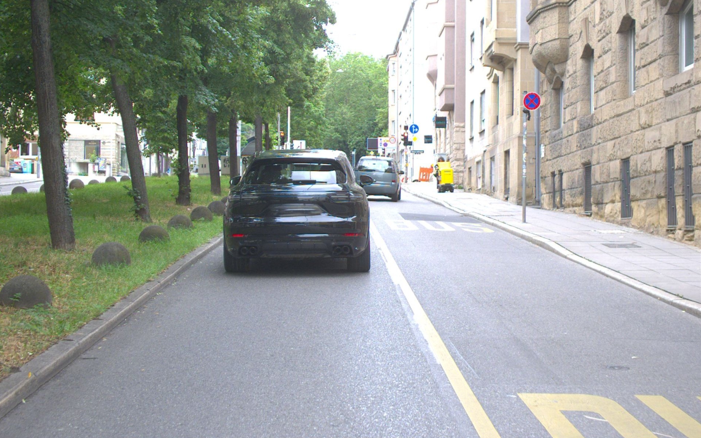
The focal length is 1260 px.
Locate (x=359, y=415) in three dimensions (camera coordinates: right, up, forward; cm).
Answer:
(6, -122, 788)

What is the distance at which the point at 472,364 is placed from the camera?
980 cm

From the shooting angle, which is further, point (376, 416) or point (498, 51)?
point (498, 51)

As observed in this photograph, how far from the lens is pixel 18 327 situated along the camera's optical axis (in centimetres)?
1072

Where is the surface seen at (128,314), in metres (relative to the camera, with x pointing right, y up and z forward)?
(-2.13, -0.91, 12.05)

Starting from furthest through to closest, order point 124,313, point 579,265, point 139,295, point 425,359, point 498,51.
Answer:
point 498,51 → point 579,265 → point 139,295 → point 124,313 → point 425,359

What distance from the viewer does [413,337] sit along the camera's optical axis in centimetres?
1124

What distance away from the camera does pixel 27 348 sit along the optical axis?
9.49 m

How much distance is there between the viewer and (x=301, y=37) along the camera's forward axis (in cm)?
3904

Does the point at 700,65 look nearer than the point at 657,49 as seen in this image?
Yes

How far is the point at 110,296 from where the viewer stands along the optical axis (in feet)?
41.2

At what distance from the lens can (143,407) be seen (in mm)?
8206

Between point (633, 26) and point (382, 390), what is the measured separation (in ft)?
65.1

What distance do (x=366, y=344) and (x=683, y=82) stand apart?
541 inches

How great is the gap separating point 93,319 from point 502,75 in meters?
39.9

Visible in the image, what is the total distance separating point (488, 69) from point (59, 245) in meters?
37.9

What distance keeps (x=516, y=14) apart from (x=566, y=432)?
3672 centimetres

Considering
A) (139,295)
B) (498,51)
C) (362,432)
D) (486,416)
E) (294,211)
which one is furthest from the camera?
(498,51)

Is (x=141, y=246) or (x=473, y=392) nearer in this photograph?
(x=473, y=392)

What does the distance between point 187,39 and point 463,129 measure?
38910 mm

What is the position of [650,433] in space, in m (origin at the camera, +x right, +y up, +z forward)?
(1.78, -1.26, 7.45)

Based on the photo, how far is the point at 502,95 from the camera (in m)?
49.9

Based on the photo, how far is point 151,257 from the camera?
652 inches
